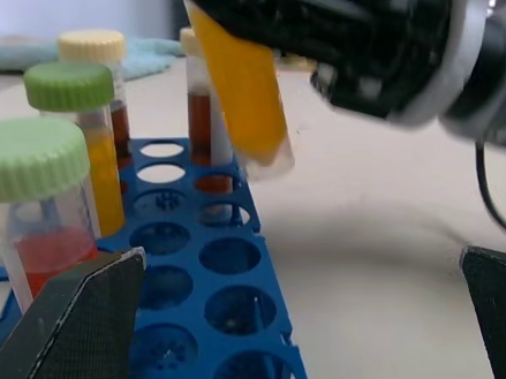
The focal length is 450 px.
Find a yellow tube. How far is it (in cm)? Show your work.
Position in the image: (240, 63)
Edges: (218, 95), (276, 76)
Size in pixels = √((276 − 218)² + (95 − 76)²) = 61 px
Actual size ≈ 2.6 cm
Depth = focal length × actual size ÷ size in pixels = 450 × 2.6 ÷ 61 = 19.2 cm
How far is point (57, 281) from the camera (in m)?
0.077
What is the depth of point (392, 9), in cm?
16.5
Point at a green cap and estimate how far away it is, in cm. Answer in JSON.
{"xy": [20, 159], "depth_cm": 13.1}
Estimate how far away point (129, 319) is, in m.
0.092
